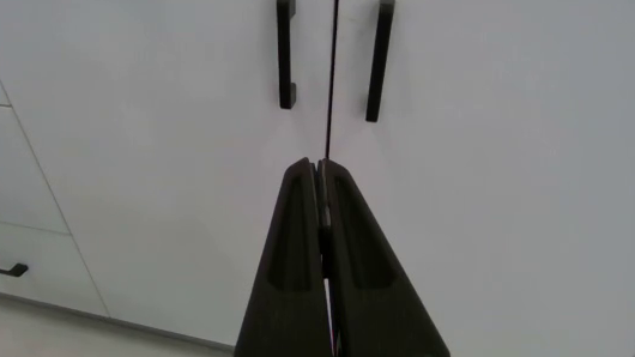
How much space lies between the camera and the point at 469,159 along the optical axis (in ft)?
1.237

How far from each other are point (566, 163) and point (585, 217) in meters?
0.070

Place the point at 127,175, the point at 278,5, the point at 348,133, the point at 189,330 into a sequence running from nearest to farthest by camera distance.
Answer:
1. the point at 278,5
2. the point at 348,133
3. the point at 127,175
4. the point at 189,330

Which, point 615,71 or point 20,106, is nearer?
point 615,71

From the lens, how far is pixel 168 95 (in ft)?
1.302

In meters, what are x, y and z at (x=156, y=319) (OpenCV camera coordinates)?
(-0.281, 0.246, 0.658)

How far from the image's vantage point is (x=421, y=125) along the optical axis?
364mm

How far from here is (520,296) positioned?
1.534 ft

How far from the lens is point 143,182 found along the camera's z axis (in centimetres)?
47.6

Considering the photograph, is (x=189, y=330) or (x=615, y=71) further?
(x=189, y=330)

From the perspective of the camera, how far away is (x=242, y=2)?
33.1 centimetres

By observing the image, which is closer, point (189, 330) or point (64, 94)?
point (64, 94)

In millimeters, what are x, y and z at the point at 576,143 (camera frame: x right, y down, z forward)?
(223, -30, 353)

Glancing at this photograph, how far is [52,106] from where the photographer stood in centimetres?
43.3

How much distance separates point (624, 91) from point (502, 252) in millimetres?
190

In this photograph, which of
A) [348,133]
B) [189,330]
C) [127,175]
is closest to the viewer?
[348,133]

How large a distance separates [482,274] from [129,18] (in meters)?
0.460

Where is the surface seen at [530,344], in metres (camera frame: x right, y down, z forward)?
(0.270, 0.213, 0.515)

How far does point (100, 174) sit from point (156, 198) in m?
0.079

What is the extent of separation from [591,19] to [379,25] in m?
0.151

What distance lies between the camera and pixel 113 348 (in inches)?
28.87

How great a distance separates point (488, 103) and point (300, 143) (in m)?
0.176

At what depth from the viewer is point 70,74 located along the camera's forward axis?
0.405 metres
